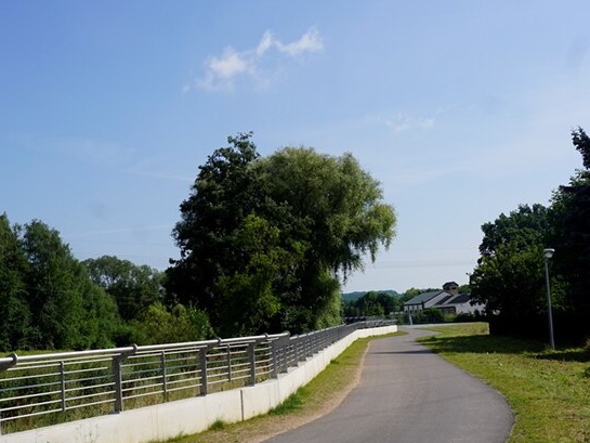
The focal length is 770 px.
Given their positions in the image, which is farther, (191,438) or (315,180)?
(315,180)

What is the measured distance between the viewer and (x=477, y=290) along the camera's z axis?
1979 inches

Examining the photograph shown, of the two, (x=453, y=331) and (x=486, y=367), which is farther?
(x=453, y=331)

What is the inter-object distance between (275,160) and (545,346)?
1817 centimetres

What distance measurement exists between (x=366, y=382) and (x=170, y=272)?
26318 mm

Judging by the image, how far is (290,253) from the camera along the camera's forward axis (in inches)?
1389

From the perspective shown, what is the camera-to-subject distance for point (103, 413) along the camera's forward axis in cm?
1086

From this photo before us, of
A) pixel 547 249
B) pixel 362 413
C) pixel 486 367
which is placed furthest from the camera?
pixel 547 249

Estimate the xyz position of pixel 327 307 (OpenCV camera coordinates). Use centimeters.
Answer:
(189, 505, 4519)

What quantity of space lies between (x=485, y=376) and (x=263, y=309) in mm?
10878

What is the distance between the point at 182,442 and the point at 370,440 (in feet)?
9.56

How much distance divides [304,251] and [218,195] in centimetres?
708

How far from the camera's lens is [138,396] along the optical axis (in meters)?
11.6

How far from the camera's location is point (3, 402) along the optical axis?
32.7 ft

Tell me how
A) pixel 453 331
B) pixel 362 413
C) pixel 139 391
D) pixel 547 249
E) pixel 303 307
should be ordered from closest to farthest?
pixel 139 391
pixel 362 413
pixel 547 249
pixel 303 307
pixel 453 331

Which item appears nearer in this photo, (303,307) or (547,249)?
(547,249)

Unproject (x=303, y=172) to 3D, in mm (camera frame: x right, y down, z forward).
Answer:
(472, -2743, 44650)

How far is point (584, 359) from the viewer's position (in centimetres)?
3004

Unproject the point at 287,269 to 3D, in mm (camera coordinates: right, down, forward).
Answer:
(-375, 2299, 36851)

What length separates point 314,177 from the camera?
146 feet

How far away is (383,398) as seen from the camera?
18.0m

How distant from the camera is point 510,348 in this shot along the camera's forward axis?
37979mm

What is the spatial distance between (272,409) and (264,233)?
1779 cm
